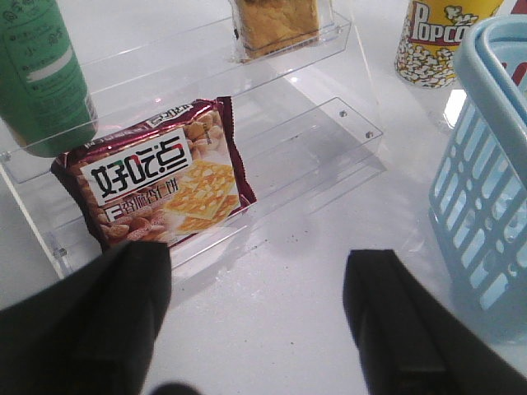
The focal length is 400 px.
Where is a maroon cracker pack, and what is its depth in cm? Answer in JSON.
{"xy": [163, 178], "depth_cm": 32.7}
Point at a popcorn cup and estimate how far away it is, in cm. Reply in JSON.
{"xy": [436, 26], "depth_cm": 49.4}
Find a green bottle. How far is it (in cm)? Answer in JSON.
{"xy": [44, 96], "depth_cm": 28.1}
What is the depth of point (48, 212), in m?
0.410
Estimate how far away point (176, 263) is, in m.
0.380
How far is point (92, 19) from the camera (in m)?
0.653
